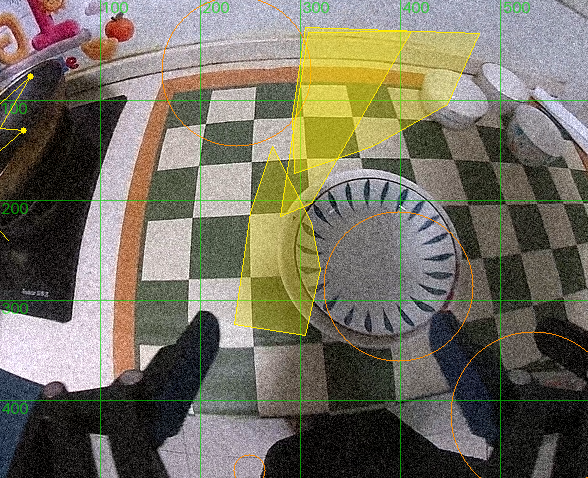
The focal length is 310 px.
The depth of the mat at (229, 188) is 41.5 centimetres.
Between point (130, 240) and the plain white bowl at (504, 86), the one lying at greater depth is the plain white bowl at (504, 86).
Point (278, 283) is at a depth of 36.8 centimetres.
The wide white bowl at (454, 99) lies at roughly 43.9 centimetres from the camera.
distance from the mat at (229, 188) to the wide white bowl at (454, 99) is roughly 40.0 centimetres
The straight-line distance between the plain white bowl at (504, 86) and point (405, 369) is 55.9 centimetres.
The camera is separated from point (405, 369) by 32.6 centimetres.
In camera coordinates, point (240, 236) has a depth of 39.0 centimetres.
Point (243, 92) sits 48.5 centimetres from the camera.
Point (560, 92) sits 51.0 centimetres from the camera.
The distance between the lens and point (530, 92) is 50.8 centimetres.
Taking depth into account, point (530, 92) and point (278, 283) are 71.2 centimetres apart.
